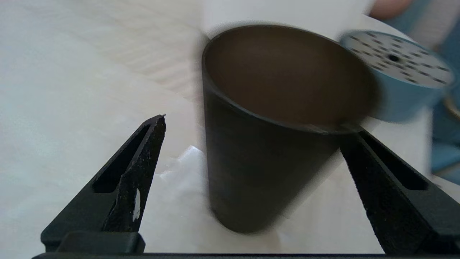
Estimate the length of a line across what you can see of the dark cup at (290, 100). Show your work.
True size ≈ 8.8 cm
Endpoints: (287, 27), (296, 194)
Apparent size = √((296 - 287)² + (194 - 27)²) = 167 px
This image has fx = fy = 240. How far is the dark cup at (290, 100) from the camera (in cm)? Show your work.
Distance from the camera = focal length · true size / apparent size = 240 · 8.8 / 167 = 12.6 cm
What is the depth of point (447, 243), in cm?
6.6
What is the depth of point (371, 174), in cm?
9.5
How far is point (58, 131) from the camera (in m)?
0.219
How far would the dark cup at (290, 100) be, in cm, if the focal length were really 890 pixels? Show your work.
Distance from the camera = focal length · true size / apparent size = 890 · 8.8 / 167 = 46.9 cm
